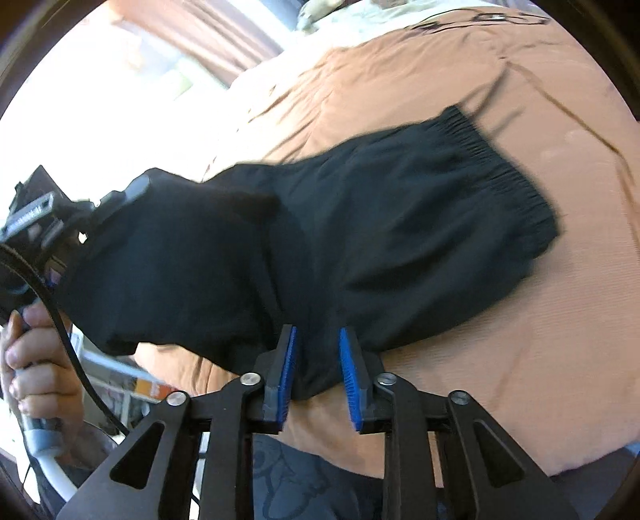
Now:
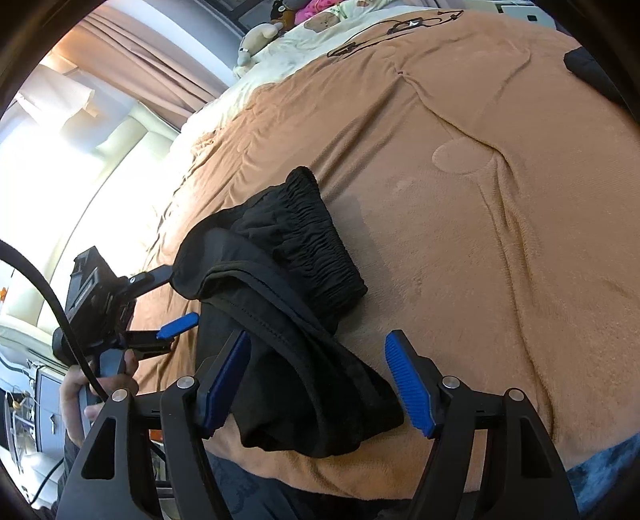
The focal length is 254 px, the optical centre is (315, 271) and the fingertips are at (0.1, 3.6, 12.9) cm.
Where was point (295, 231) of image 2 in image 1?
[473, 159]
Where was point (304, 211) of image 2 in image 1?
[475, 142]
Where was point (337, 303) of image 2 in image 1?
[545, 241]
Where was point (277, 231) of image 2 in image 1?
[453, 158]
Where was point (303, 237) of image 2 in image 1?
[487, 168]
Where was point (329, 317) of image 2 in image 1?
[522, 267]
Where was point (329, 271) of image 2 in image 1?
[536, 203]
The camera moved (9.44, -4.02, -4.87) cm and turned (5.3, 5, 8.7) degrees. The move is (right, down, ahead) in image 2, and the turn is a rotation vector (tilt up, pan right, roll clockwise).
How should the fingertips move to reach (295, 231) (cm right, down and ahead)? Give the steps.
Same point in image 1: (473, 159)
Lens distortion: too large to triangulate
Estimated depth ≈ 19.8 cm
Right of the camera = (x − centre x) × depth / focal length = (295 − 315) × 19.8 / 254 = -1.6 cm
Down from the camera = (y − centre y) × depth / focal length = (231 − 271) × 19.8 / 254 = -3.1 cm
Offset = (right, down, depth) − fingertips = (-1.6, -3.1, 19.8) − (0.1, 3.6, 12.9) = (-1.7, -6.7, 6.9) cm
Is that point where the fingertips would close? no
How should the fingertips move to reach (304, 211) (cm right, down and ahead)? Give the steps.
Same point in image 1: (475, 142)
Lens distortion: too large to triangulate
Estimated depth ≈ 20.6 cm
Right of the camera = (x − centre x) × depth / focal length = (304 − 315) × 20.6 / 254 = -0.9 cm
Down from the camera = (y − centre y) × depth / focal length = (211 − 271) × 20.6 / 254 = -4.9 cm
Offset = (right, down, depth) − fingertips = (-0.9, -4.9, 20.6) − (0.1, 3.6, 12.9) = (-1.0, -8.5, 7.7) cm
Is that point where the fingertips would close? no
